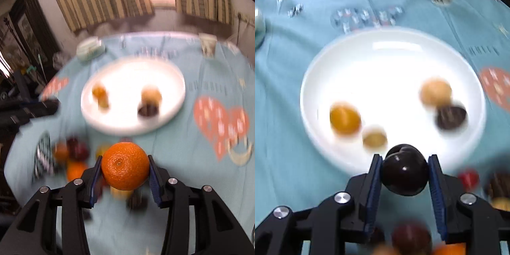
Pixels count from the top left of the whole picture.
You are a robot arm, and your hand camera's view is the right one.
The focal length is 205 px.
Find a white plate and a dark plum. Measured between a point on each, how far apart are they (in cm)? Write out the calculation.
White plate: pixel (351, 55), depth ≈ 31.4 cm
Dark plum: pixel (403, 175), depth ≈ 10.8 cm
Offset across the image ≈ 14.7 cm
Depth offset = 31.4 − 10.8 = 20.6 cm
Distance = √(offset across the image² + depth offset²) = √(14.7² + 20.6²) = 25.3 cm
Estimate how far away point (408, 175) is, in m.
0.108
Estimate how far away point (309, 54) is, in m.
0.326
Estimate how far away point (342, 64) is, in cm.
30.5
